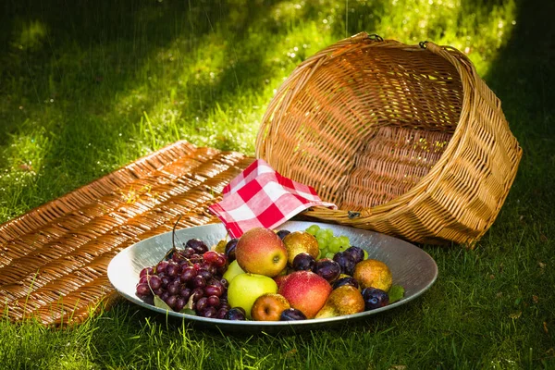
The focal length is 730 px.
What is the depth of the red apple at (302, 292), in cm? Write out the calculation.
Edges: (283, 276), (324, 304)
Actual span ≈ 12.9 cm
Span in pixels = √((324 − 283)² + (304 − 276)²) = 50 px
Distance = focal length × actual span ÷ span in pixels = 730 × 12.9 ÷ 50 = 188.3 cm
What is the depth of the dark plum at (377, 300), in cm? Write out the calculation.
Edges: (363, 298), (389, 298)
Actual span ≈ 6.9 cm
Span in pixels = 389 − 363 = 26 px
Distance = focal length × actual span ÷ span in pixels = 730 × 6.9 ÷ 26 = 193.7 cm
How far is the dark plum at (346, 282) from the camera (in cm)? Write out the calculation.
Edges: (331, 283), (357, 282)
Actual span ≈ 6.9 cm
Span in pixels = √((357 − 331)² + (283 − 282)²) = 26 px
Distance = focal length × actual span ÷ span in pixels = 730 × 6.9 ÷ 26 = 193.7 cm
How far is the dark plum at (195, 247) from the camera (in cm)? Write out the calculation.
Edges: (186, 242), (207, 251)
Actual span ≈ 7.0 cm
Span in pixels = √((207 − 186)² + (251 − 242)²) = 23 px
Distance = focal length × actual span ÷ span in pixels = 730 × 7.0 ÷ 23 = 222.2 cm
